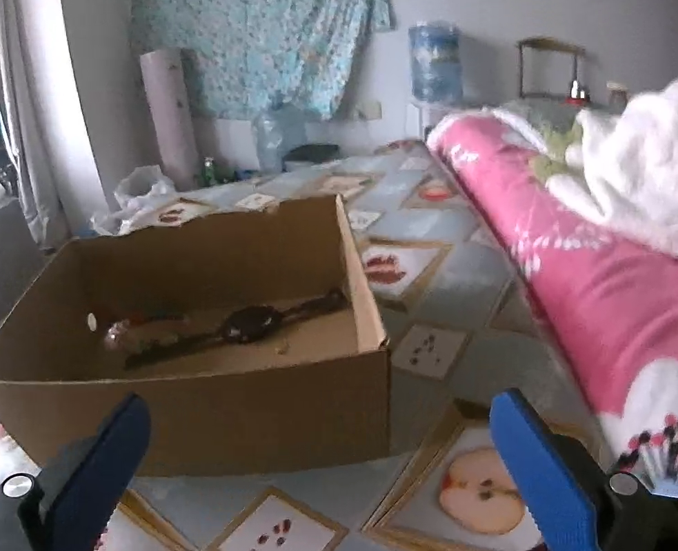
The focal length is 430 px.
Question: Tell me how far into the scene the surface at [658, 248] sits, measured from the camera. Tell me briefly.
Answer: Estimated at 37.4 cm.

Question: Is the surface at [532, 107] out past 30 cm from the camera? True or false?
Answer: True.

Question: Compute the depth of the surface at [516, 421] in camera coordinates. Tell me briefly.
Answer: That's 9.5 cm.

